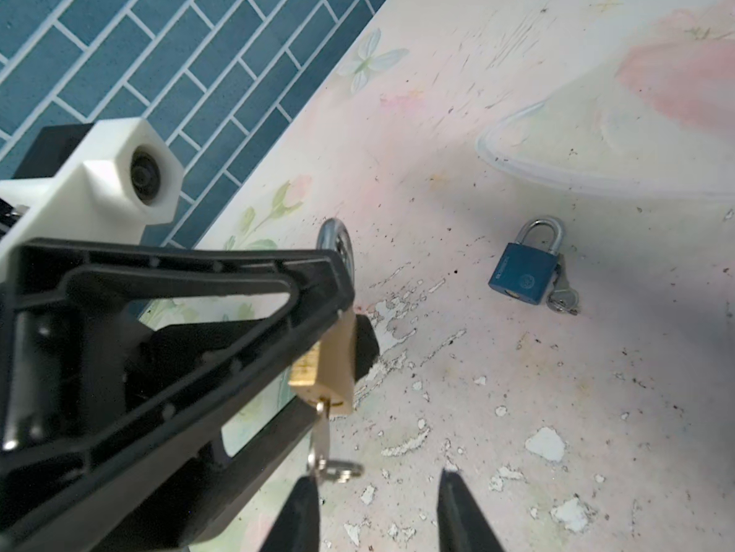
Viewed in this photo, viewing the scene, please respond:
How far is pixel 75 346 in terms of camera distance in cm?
10.0

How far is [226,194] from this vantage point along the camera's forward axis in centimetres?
64.4

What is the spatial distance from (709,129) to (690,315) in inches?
5.22

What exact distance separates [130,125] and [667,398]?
0.29 metres

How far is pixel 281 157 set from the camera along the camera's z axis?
0.56m

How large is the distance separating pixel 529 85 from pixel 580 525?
335 mm

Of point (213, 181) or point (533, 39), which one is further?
point (213, 181)

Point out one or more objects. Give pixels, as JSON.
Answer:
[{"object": "key", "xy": [318, 440]}]

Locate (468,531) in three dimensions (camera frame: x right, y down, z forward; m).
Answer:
(0.018, 0.042, 0.076)

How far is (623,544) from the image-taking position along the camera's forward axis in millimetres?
221

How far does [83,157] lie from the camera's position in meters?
0.15

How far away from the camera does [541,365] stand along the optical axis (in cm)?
27.8

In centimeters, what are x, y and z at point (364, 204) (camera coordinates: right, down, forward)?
(-0.3, -7.1, 43.5)

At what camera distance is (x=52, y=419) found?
89 millimetres

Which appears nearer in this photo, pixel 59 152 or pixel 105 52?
pixel 59 152

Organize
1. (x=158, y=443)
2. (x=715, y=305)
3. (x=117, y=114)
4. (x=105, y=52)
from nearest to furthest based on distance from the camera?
(x=158, y=443), (x=715, y=305), (x=105, y=52), (x=117, y=114)

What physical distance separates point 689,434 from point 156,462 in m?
0.26

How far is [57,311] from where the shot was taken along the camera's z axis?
0.10 meters
